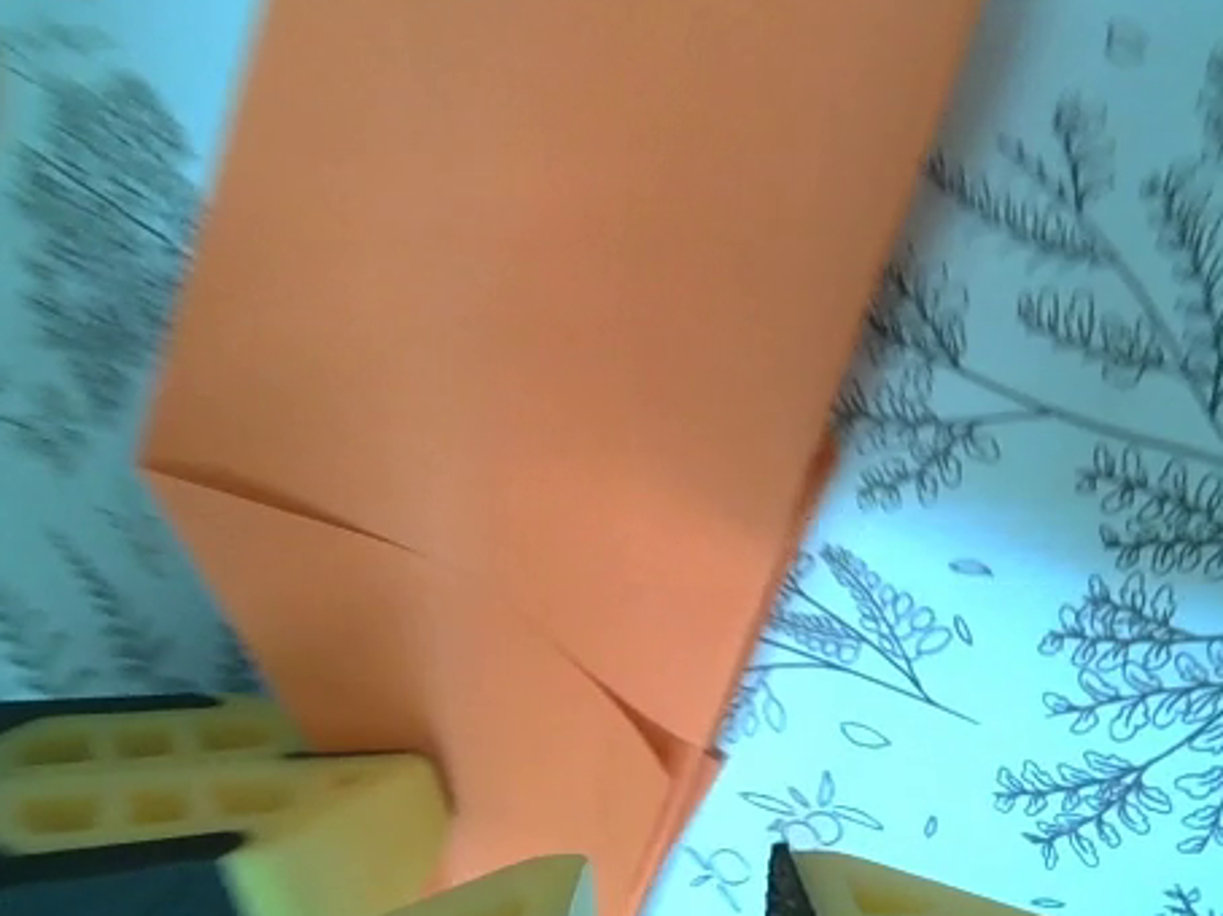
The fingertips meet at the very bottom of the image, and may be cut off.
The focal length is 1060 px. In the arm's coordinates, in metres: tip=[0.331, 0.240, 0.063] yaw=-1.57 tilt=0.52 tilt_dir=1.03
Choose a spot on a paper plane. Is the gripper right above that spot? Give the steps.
Paper plane: pixel (558, 340)
Spot straight below the gripper: (854, 704)
Offset right in the image ≈ -0.038 m
Offset up in the image ≈ 0.048 m
Image right, in the arm's axes = (cos(yaw), sin(yaw)) = (cos(-1.57), sin(-1.57)) = (0.001, -1.000)
Image up, in the arm's axes = (-sin(yaw), cos(yaw)) = (1.000, 0.001)
Move = offset right × image right + offset up × image up = -0.038 × (0.001, -1.000) + 0.048 × (1.000, 0.001) = (0.048, 0.038) m
New position = tip + move = (0.331, 0.240) + (0.048, 0.038) = (0.379, 0.278) m
Length of the move = √(0.048² + 0.038²) = 0.061 m
Lined up (within 0.02 m)? 0.061 ≥ 0.02, so no
